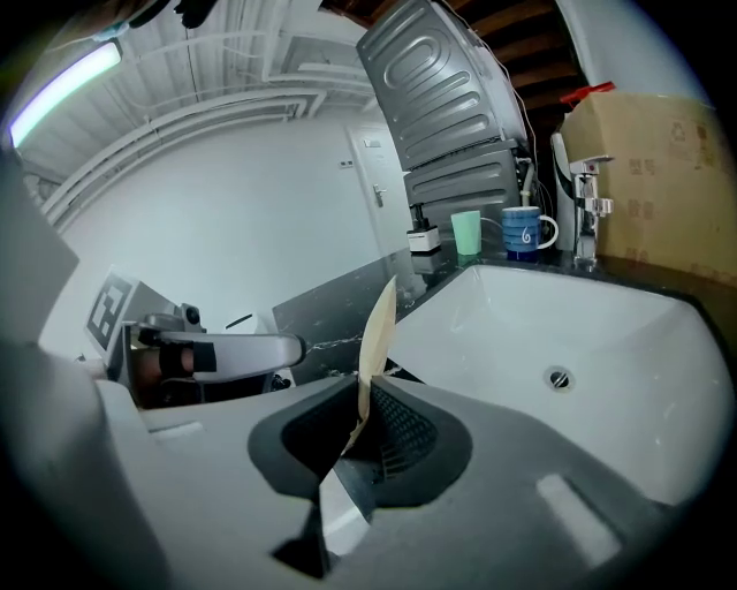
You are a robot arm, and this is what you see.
point-to-point distance the spot at (489, 266)–the spot at (329, 232) (cm): 198
depth order the spot at (489, 176) vs the spot at (489, 266) - farther: spot at (489, 176)
the spot at (379, 160) camera depth (cm): 219
the spot at (242, 319) distance from the spot at (222, 370) (cm): 197
the spot at (218, 221) distance to camera (cm): 139
